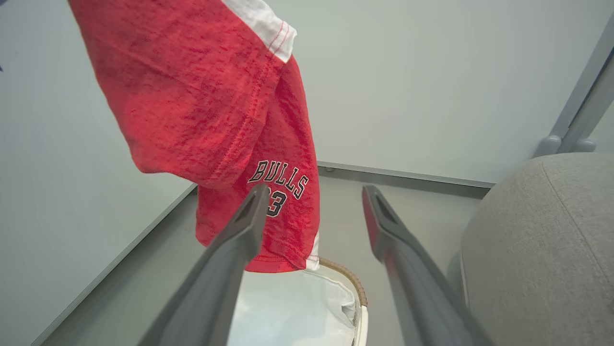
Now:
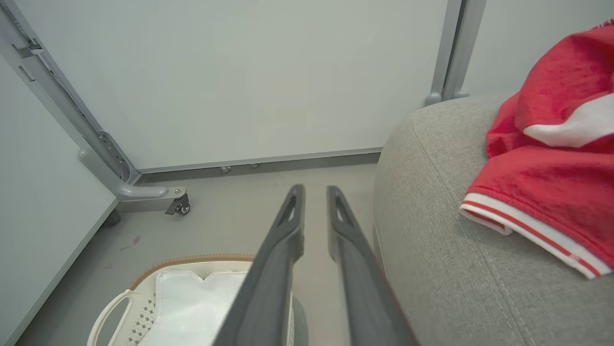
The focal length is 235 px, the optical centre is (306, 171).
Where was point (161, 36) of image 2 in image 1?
hidden
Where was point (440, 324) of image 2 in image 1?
out of view
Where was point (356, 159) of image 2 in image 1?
[438, 187]
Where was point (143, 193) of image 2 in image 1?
hidden
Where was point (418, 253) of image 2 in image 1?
[542, 319]
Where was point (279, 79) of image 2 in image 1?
[383, 91]
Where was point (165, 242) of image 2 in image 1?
hidden
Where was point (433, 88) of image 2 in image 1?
[553, 131]
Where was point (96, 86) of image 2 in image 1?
hidden
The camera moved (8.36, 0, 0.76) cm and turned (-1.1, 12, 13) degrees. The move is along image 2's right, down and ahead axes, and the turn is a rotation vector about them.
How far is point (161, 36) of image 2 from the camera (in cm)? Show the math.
Match in image 1: hidden, so can't triangulate
Estimated depth ≈ 53.3 cm
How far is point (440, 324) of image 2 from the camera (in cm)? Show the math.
Match in image 1: out of view, so can't triangulate
Estimated depth ≈ 20.8 cm
